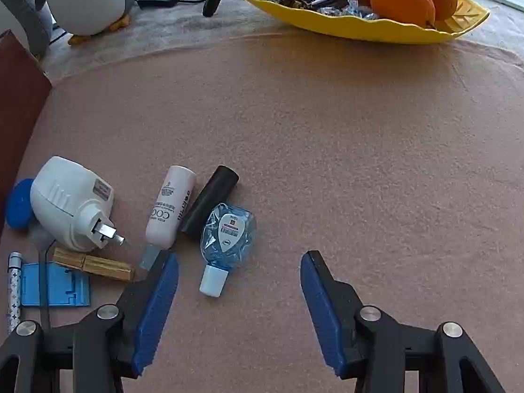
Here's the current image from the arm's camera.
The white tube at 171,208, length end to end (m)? 0.056m.
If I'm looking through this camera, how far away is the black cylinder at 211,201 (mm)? 184mm.
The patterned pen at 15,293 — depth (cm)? 17.1cm.
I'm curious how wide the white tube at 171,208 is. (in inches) 0.8in.
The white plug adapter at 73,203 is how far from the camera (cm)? 16.0cm.
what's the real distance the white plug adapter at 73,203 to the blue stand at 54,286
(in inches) 3.1in.
